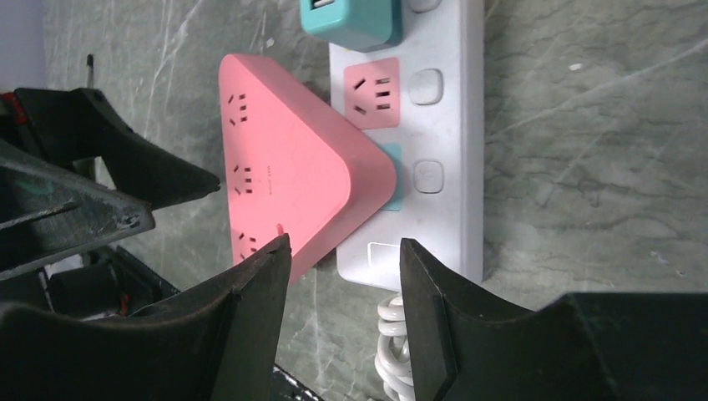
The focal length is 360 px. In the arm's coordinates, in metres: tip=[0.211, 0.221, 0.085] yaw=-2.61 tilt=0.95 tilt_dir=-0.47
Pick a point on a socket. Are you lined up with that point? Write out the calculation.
Socket: at (311, 175)
Going straight down, the gripper lands at: (400, 228)
Gap right in the image: about -0.031 m
Gap up in the image: about 0.028 m
Image right, in the arm's axes = (cos(yaw), sin(yaw)) = (cos(-2.61), sin(-2.61)) = (-0.862, -0.507)
Image up, in the arm's axes = (-sin(yaw), cos(yaw)) = (0.507, -0.862)
Move = gap right * image right + gap up * image up = -0.031 * (-0.862, -0.507) + 0.028 * (0.507, -0.862) = (0.041, -0.008) m
Target = tip + move = (0.211, 0.221) + (0.041, -0.008) = (0.252, 0.213) m
Distance to move = sqrt(0.041^2 + (-0.008)^2) = 0.042 m
Lined up (within 0.02 m)? 0.042 >= 0.02, so no
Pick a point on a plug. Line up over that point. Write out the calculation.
Plug: at (357, 24)
Going straight down, the gripper lands at: (400, 228)
Gap right in the image: about 0.002 m
Gap up in the image: about 0.088 m
Image right, in the arm's axes = (cos(yaw), sin(yaw)) = (cos(-2.61), sin(-2.61)) = (-0.862, -0.507)
Image up, in the arm's axes = (-sin(yaw), cos(yaw)) = (0.507, -0.862)
Move = gap right * image right + gap up * image up = 0.002 * (-0.862, -0.507) + 0.088 * (0.507, -0.862) = (0.043, -0.077) m
Target = tip + move = (0.211, 0.221) + (0.043, -0.077) = (0.254, 0.144) m
Distance to move = sqrt(0.043^2 + (-0.077)^2) = 0.088 m
Lined up already (within 0.02 m)? 0.088 >= 0.02, so no
